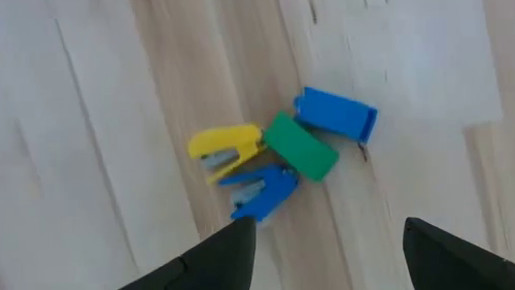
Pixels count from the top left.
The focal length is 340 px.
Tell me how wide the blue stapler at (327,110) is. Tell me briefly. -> 0.017 m
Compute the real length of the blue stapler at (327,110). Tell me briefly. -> Somewhere around 0.039 m.
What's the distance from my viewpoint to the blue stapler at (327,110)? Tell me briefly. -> Roughly 0.158 m.
